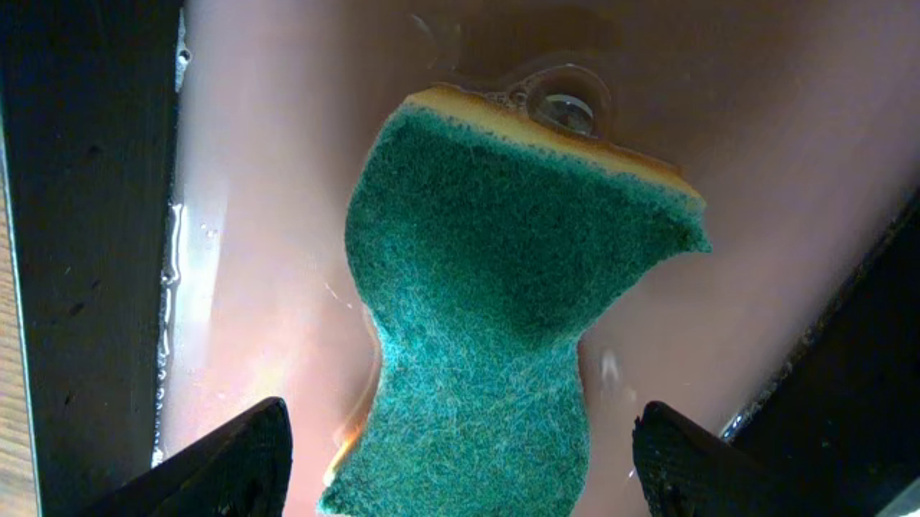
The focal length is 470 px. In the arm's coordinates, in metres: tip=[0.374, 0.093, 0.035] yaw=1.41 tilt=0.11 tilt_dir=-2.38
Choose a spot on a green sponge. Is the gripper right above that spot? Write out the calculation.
Green sponge: at (502, 300)
Going straight down, the gripper lands at: (465, 379)
Gap right in the picture ~ 0.009 m
Gap up in the picture ~ 0.022 m
Picture right, in the arm's axes = (cos(yaw), sin(yaw)) = (cos(1.41), sin(1.41)) = (0.160, 0.987)
Picture up, in the arm's axes = (-sin(yaw), cos(yaw)) = (-0.987, 0.160)
Move = gap right * picture right + gap up * picture up = 0.009 * (0.160, 0.987) + 0.022 * (-0.987, 0.160) = (-0.020, 0.012) m
New position = tip + move = (0.374, 0.093) + (-0.020, 0.012) = (0.354, 0.105) m
Distance to move = sqrt((-0.020)**2 + 0.012**2) = 0.023 m
Lined up (within 0.02 m)? 0.023 >= 0.02, so no
